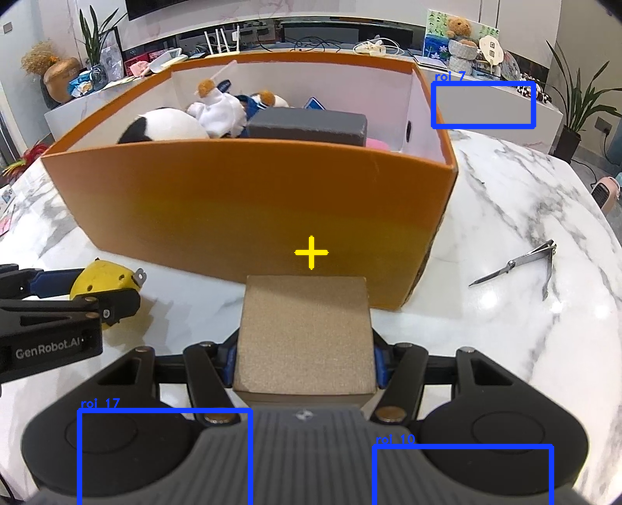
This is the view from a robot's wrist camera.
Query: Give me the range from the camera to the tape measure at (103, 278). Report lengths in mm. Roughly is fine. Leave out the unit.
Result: 159
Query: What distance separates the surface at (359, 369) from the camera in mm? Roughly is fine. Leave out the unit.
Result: 99
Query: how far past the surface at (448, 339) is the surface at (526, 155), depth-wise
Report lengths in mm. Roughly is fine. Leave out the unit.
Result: 163
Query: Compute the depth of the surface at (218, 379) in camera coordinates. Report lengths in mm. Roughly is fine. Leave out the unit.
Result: 73
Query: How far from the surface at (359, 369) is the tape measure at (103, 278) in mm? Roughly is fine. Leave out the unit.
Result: 167
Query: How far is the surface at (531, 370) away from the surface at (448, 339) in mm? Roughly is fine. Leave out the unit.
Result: 75
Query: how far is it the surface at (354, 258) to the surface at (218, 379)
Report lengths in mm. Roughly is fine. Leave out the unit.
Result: 104
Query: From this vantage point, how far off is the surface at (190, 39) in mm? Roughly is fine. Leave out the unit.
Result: 1186
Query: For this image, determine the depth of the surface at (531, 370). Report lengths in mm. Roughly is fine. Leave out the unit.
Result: 153
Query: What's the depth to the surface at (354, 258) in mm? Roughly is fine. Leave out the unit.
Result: 157
